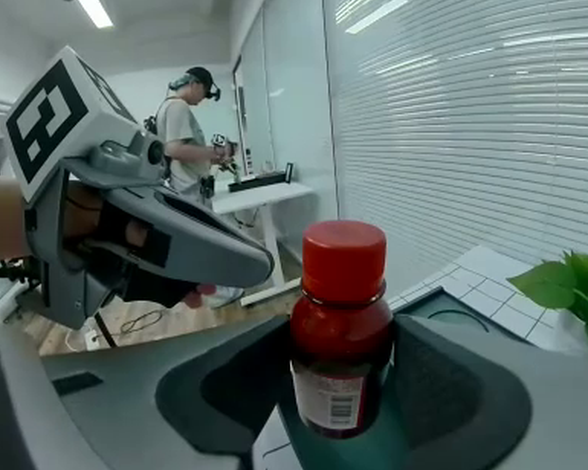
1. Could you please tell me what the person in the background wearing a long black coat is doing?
They're wearing a light T-shirt, not a black coat.
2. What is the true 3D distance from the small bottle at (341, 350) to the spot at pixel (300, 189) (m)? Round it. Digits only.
1.49
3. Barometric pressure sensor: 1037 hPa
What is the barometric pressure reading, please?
1037 hPa.
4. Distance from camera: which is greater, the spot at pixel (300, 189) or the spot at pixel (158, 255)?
spot at pixel (300, 189)
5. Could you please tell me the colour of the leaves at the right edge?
Green.
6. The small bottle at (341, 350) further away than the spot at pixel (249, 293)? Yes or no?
No
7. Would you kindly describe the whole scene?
A gripper holds a capped bottle with a label in the foreground, while another handheld gripper with a black-and-white marker cube is on the left. In the background, a person in a cap stands beside a white table. There are window blinds and part of a leafy plant on the right.
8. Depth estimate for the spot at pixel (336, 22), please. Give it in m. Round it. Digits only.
0.81
